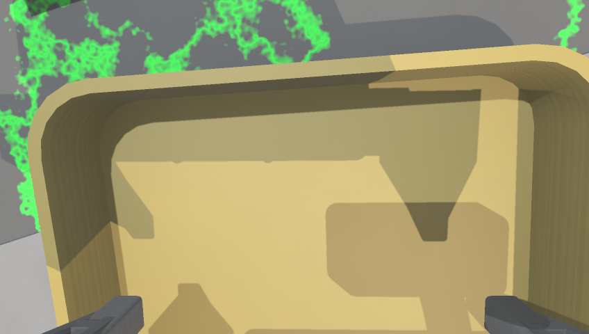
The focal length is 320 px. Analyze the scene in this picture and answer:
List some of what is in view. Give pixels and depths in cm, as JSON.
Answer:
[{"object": "tray", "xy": [321, 193], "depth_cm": 13.1}]

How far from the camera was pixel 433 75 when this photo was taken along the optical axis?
0.112m

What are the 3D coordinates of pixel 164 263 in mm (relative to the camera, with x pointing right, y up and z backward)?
(-57, -42, -139)

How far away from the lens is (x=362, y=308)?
0.136m

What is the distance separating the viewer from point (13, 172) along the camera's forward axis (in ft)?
0.464

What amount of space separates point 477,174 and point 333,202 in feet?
0.190

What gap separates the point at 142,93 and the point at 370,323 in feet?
0.423

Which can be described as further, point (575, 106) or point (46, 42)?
point (46, 42)

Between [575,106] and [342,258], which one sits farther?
[342,258]

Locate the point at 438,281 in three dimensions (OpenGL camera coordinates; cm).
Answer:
(6.0, -4.8, -13.3)

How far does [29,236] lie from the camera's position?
0.473ft

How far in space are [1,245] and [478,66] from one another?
0.207 metres

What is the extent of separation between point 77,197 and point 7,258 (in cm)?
6.5

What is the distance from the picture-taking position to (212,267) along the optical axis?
0.138m

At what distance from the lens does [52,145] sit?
4.28 inches

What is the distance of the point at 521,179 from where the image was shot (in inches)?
4.94

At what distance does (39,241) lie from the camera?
0.144 meters

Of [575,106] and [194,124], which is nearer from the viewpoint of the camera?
[575,106]
